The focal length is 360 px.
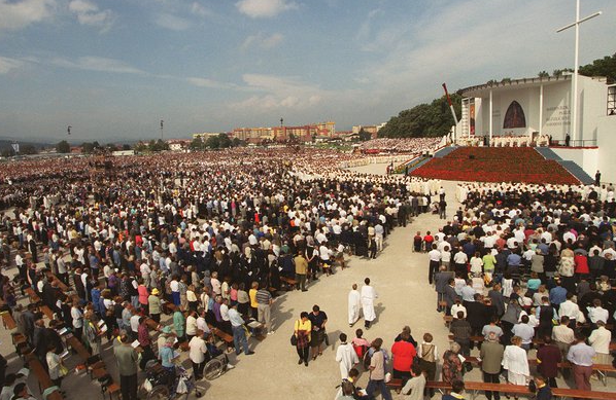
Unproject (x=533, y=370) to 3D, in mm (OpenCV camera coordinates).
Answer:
(3804, 2894, 6194)

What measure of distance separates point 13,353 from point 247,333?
5096 mm

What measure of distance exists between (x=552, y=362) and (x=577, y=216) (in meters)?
8.71

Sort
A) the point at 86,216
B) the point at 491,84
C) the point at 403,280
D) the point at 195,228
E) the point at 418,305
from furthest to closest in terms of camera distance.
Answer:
the point at 491,84
the point at 86,216
the point at 195,228
the point at 403,280
the point at 418,305

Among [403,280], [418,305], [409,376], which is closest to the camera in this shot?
[409,376]

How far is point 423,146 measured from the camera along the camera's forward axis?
56.8 meters

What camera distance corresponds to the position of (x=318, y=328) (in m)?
6.68

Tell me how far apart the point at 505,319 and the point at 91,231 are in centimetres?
1499

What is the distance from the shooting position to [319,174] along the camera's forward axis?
30.1m

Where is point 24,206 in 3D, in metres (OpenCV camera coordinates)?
(-20.11, 0.44, 24.55)

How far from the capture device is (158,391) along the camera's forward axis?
5677 mm

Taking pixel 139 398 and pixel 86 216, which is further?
pixel 86 216

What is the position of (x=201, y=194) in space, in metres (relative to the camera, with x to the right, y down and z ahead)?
(-6.65, -0.32, 21.92)

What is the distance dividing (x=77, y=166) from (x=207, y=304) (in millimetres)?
54152

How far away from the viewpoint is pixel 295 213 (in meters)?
14.4

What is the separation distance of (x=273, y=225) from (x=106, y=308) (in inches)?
314

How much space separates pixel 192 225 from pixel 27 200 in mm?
20260

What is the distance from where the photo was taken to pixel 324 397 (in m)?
5.77

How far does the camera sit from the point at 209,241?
11.4 metres

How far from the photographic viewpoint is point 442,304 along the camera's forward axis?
26.9 ft

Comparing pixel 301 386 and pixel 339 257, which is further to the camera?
pixel 339 257

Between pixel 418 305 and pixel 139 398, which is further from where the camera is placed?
pixel 418 305

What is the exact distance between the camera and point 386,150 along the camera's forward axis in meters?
60.6
